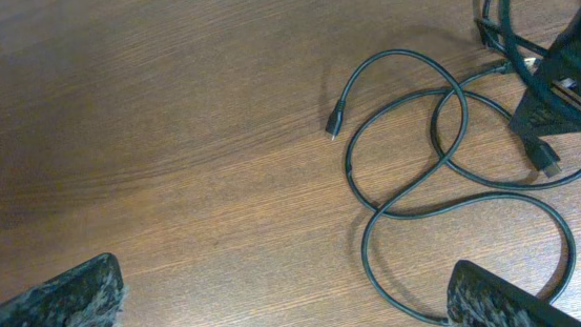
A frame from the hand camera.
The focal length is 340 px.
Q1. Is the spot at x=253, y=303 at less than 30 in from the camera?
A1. yes

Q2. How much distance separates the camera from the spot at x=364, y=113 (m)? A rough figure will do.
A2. 0.38

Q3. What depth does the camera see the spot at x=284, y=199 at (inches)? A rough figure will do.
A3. 15

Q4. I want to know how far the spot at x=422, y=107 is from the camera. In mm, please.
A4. 368

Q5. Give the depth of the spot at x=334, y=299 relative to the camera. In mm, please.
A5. 349

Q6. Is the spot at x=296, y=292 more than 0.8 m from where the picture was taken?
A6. no

